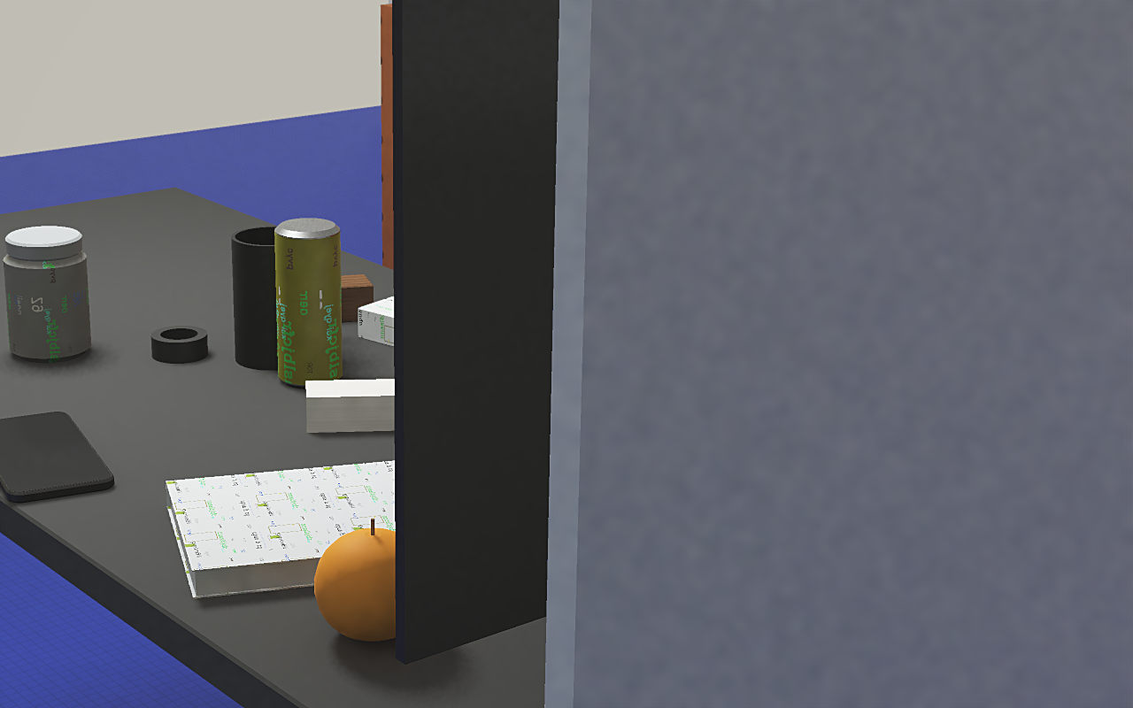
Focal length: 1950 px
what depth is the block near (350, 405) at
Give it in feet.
~5 ft.
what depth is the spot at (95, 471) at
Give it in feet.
~5 ft.
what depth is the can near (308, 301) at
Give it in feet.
~5 ft.
